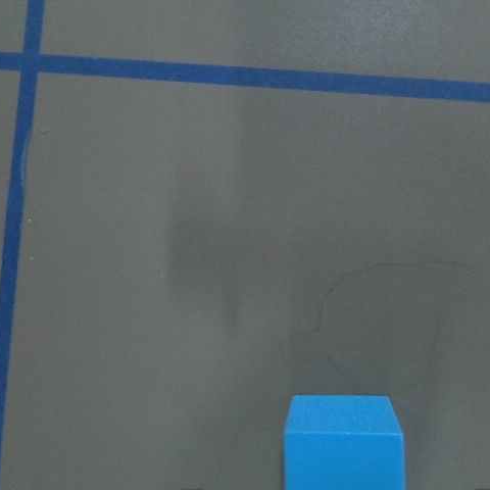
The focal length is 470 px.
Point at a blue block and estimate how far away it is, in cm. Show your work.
Location: (343, 441)
Edge pixels: (285, 442), (403, 442)
Apparent span = 403 - 285 = 118 px
Actual span ≈ 4.7 cm
Depth = focal length * actual span / apparent span = 470 * 4.7 / 118 = 18.7 cm
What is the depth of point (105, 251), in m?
0.247
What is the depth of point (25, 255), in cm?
25.0
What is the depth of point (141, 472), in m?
0.244
